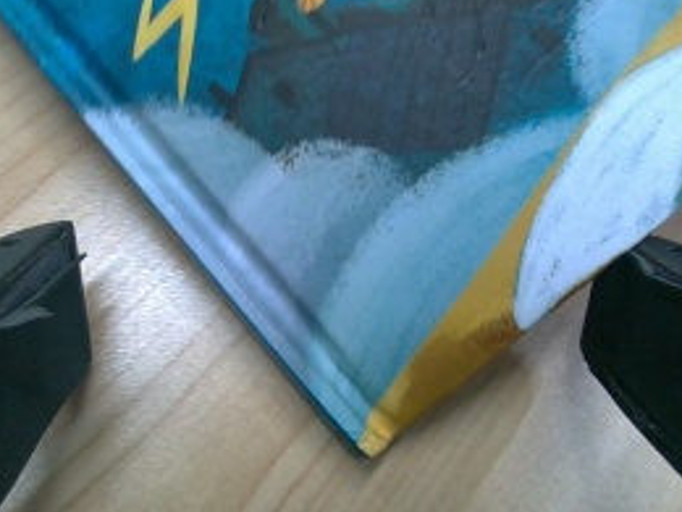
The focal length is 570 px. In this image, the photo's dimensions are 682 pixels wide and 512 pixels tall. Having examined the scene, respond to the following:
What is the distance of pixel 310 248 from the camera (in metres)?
0.100

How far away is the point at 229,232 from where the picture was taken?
0.337ft

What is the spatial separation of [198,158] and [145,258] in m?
0.021

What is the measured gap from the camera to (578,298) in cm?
11.5

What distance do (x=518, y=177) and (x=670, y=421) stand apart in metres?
0.041

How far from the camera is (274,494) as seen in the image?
9.1cm

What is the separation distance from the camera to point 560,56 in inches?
3.67

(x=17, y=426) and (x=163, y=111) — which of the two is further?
(x=163, y=111)

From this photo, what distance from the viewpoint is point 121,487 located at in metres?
0.087

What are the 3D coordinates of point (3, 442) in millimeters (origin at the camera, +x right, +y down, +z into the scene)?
(-40, 22, 64)

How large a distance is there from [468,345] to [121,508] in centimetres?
6.1

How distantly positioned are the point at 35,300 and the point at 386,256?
0.055m

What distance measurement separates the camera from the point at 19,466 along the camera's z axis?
0.067m

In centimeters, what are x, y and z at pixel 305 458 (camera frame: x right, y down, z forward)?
(-0.6, 3.4, 9.4)

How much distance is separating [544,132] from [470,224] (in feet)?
0.061

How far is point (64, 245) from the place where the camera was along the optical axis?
0.080 metres

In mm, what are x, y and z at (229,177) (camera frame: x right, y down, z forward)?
(-21, -14, 103)

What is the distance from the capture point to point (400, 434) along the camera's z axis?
9.9 centimetres

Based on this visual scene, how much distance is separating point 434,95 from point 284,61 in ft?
0.089

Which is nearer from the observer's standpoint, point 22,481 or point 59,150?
point 22,481

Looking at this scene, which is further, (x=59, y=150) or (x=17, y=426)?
(x=59, y=150)
